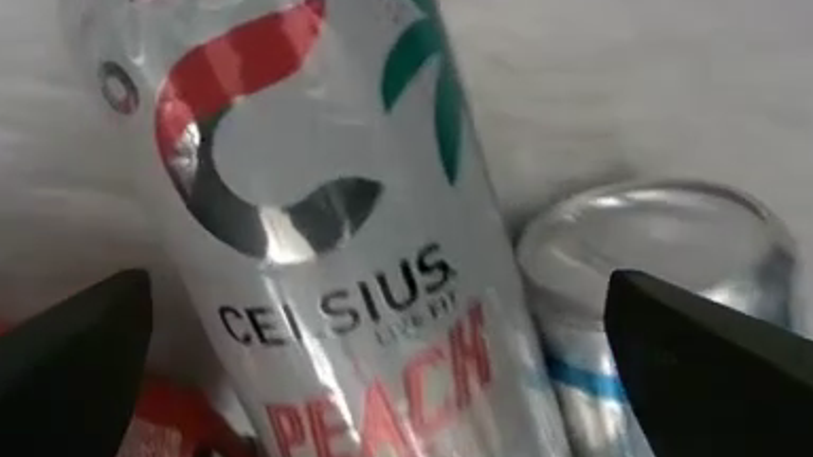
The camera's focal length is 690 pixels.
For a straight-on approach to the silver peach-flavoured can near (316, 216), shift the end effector 0.9 cm left and 2.0 cm up.
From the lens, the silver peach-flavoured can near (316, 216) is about 8.9 cm away.
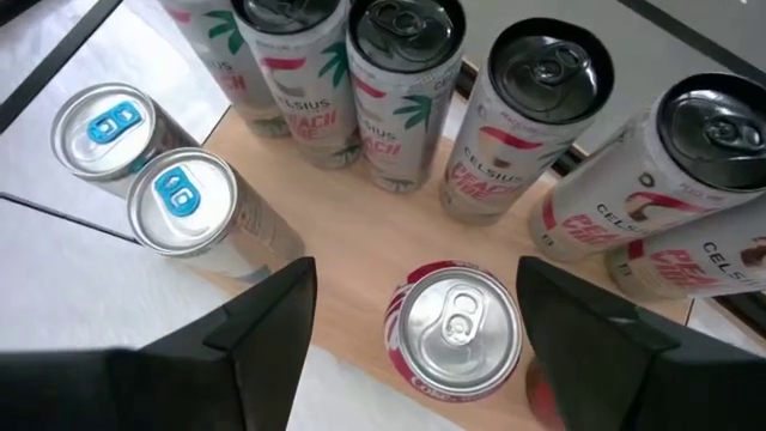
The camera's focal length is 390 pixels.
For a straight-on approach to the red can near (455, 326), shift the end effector 2.2 cm right and 4.8 cm down.
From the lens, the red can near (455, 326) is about 16.7 cm away.
